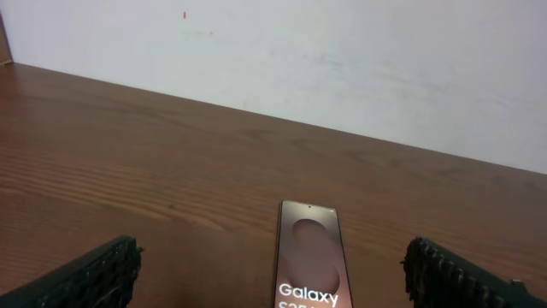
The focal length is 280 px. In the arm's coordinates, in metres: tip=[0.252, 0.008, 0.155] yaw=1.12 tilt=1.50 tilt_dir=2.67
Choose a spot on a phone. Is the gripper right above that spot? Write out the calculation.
Phone: pixel (308, 256)
Spot straight below the gripper: below the image
Gap right in the image ≈ 0.070 m
Gap up in the image ≈ 0.135 m
Image right, in the arm's axes = (cos(yaw), sin(yaw)) = (cos(1.12), sin(1.12)) = (0.436, 0.900)
Image up, in the arm's axes = (-sin(yaw), cos(yaw)) = (-0.900, 0.436)
Move = gap right × image right + gap up × image up = 0.070 × (0.436, 0.900) + 0.135 × (-0.900, 0.436) = (-0.091, 0.122) m
Target = tip + move = (0.252, 0.008) + (-0.091, 0.122) = (0.161, 0.130) m
Length of the move = √((-0.091)² + 0.122²) = 0.152 m
Lined up (within 0.02 m)? 0.152 ≥ 0.02, so no
